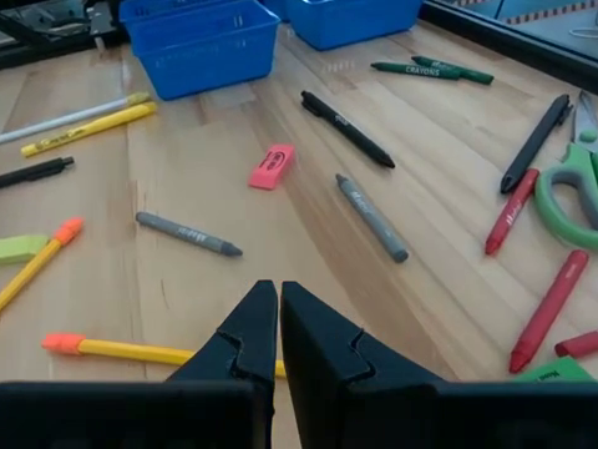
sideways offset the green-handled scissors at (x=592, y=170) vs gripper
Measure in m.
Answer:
right: 0.210 m
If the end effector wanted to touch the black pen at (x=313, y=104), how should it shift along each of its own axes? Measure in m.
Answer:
right: 0.054 m; up: 0.032 m; forward: 0.294 m
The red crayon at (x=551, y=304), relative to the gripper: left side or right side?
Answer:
right
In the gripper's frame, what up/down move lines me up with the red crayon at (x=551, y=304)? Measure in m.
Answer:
down: 0.048 m
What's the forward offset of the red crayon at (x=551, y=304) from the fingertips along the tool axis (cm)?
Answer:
7.5 cm
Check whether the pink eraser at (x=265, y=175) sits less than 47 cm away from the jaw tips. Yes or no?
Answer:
yes
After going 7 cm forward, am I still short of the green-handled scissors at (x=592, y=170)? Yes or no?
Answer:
yes
